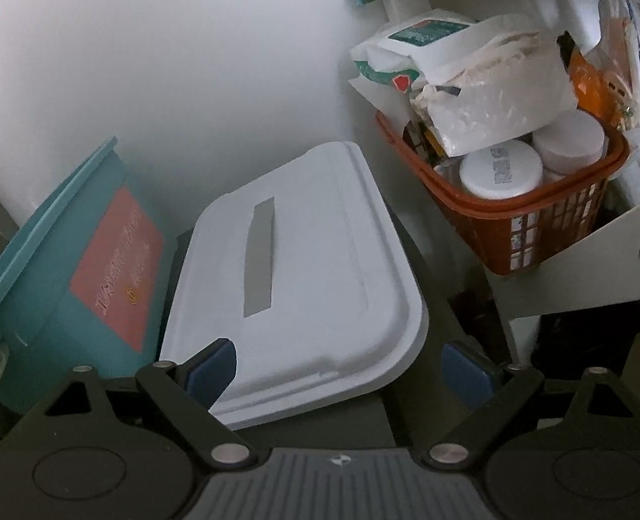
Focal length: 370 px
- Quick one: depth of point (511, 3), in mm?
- about 345 mm
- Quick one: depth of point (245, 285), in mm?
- about 273 mm
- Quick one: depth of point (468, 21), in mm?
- about 222 mm
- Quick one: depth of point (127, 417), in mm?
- about 80 mm
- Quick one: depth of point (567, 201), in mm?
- about 191 mm
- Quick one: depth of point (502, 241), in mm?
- about 217 mm
